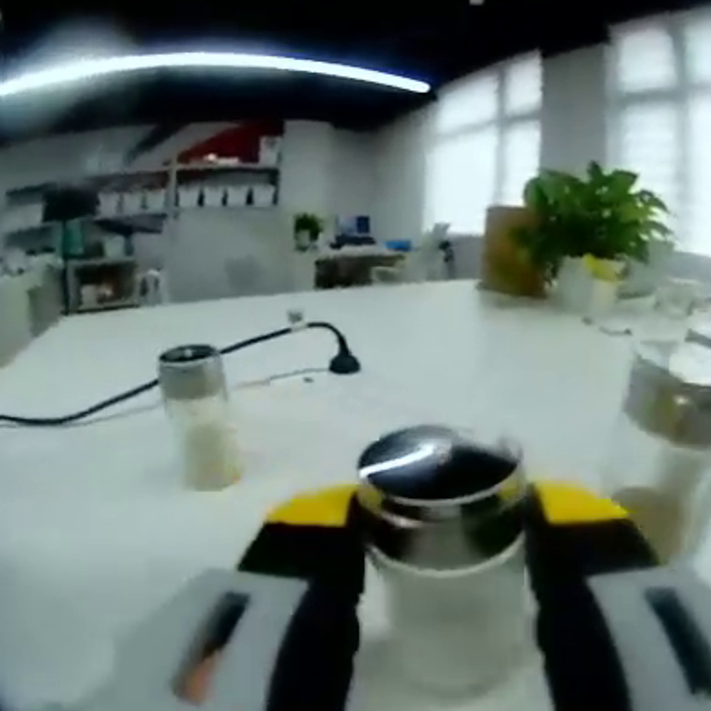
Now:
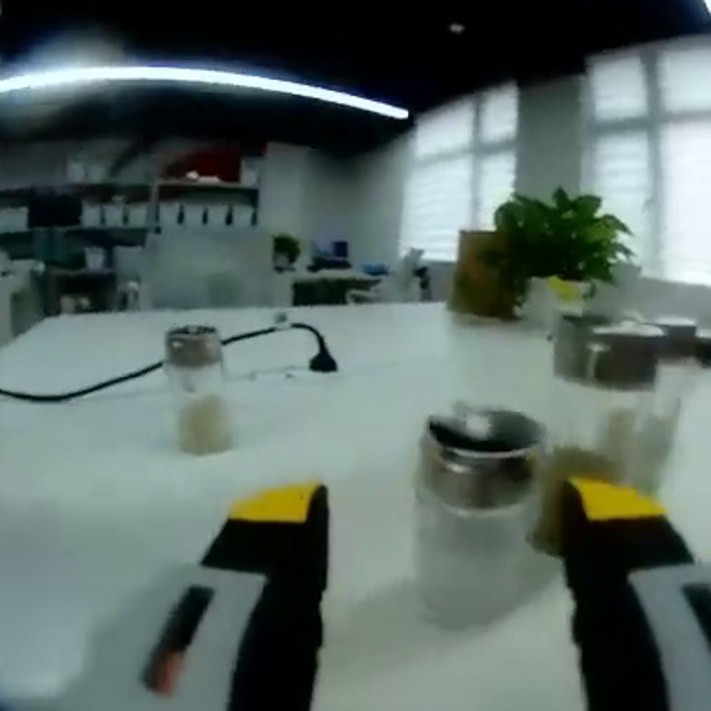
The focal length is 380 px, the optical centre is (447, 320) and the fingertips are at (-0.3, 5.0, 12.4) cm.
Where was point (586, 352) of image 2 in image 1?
[669, 403]
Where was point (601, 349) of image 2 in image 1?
[686, 401]
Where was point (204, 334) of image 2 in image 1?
[201, 359]
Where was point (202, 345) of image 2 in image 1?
[200, 371]
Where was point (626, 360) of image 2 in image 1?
out of view
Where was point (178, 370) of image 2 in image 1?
[176, 399]
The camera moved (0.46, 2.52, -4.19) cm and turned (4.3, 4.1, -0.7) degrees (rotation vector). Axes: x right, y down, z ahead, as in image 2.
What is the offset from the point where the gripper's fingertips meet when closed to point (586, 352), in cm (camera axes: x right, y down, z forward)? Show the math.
Same point in image 1: (669, 403)
Lens distortion: too large to triangulate
Depth by eye ≈ 15.8 cm
Right of the camera ≈ 6.1 cm
Down from the camera ≈ 1.4 cm
Offset = (right, down, depth) - fingertips = (6.1, 1.4, 15.8) - (-0.3, 5.0, 12.4) = (6.4, -3.6, 3.4) cm
Between the fingers? no
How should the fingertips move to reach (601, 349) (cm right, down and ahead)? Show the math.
Same point in image 1: (686, 401)
Lens distortion: too large to triangulate
Depth by eye ≈ 15.4 cm
Right of the camera ≈ 6.6 cm
Down from the camera ≈ 1.2 cm
Offset = (right, down, depth) - fingertips = (6.6, 1.2, 15.4) - (-0.3, 5.0, 12.4) = (6.9, -3.8, 3.0) cm
Between the fingers? no
